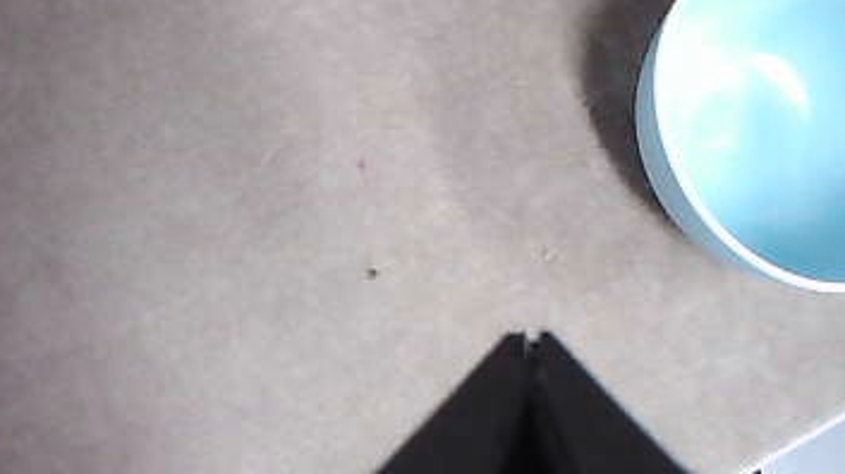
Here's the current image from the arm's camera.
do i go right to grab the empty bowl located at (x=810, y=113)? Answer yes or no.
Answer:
Yes.
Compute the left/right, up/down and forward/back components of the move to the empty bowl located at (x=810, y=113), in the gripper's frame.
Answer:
Right: 10.4 centimetres, down: 5.8 centimetres, forward: 28.0 centimetres.
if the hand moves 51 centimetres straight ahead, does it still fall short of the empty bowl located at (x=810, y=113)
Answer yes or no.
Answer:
No.
